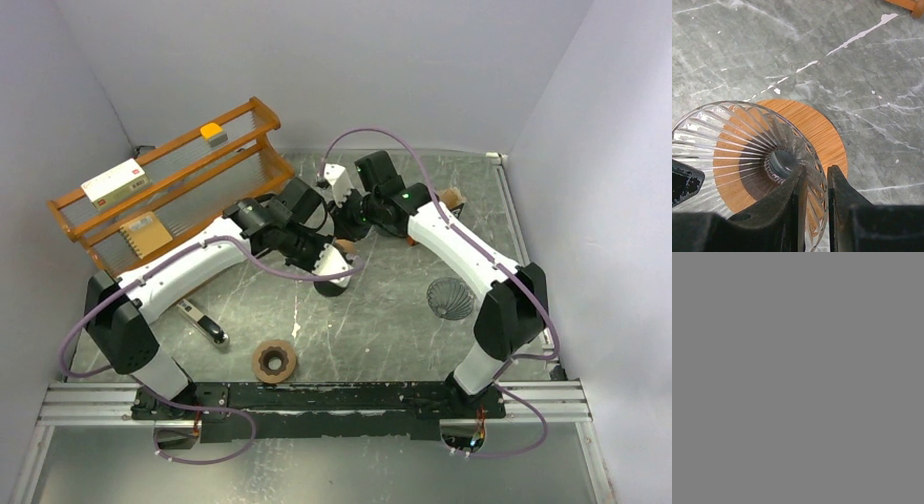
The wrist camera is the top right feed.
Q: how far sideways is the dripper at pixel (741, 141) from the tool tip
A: left by 58 millimetres
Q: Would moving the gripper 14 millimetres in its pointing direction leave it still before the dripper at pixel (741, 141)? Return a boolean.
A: true
